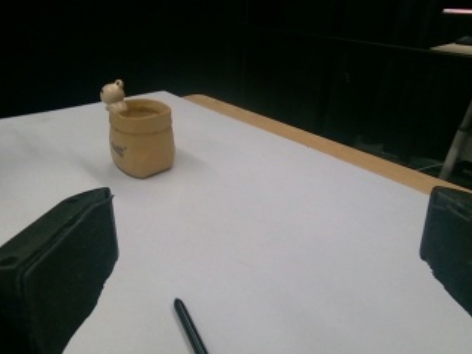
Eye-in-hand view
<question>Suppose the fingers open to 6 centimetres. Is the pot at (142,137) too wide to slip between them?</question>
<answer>yes</answer>
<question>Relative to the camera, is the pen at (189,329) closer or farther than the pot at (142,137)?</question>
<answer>closer</answer>
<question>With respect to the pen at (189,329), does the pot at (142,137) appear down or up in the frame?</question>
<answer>up</answer>
